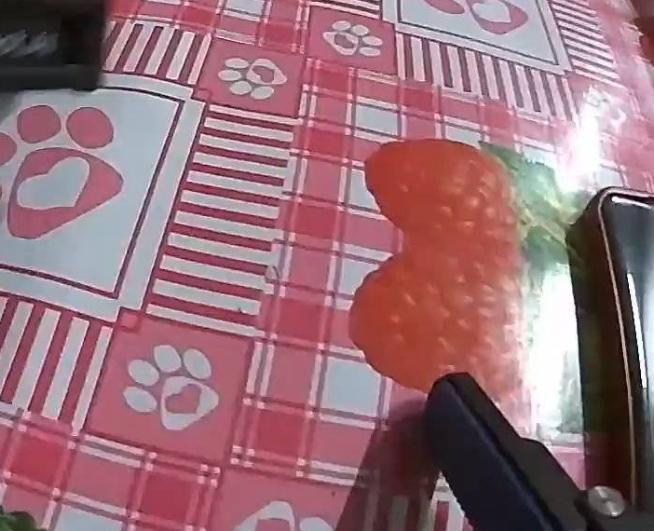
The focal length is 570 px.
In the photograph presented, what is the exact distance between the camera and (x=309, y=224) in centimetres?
14.0

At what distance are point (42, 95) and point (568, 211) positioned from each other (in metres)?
0.16

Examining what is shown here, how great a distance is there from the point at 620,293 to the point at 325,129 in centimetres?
9.2

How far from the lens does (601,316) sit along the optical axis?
5.58 inches

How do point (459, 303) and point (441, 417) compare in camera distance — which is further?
point (459, 303)

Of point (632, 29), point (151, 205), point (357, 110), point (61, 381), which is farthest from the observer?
point (632, 29)

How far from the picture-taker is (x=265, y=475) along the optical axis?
10.9 cm

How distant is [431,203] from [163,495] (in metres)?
0.10

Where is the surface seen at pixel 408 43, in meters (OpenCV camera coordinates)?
(0.030, -0.074, 0.184)

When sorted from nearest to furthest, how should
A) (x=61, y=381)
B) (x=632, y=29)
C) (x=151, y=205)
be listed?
(x=61, y=381), (x=151, y=205), (x=632, y=29)

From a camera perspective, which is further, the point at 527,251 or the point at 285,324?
the point at 527,251

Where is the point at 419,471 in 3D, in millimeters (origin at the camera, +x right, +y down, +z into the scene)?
(21, 43, 116)

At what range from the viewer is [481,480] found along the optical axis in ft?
0.31

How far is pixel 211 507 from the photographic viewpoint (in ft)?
0.34

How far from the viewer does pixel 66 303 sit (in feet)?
0.38

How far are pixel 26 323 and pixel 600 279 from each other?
14.4 centimetres

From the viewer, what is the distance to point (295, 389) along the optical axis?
11.9 cm

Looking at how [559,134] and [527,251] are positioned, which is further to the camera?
[559,134]

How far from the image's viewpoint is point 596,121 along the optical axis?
185mm

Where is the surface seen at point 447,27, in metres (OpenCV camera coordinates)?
(0.048, -0.084, 0.194)

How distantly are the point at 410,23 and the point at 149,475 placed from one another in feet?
0.54

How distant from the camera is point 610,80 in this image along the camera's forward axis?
200 millimetres
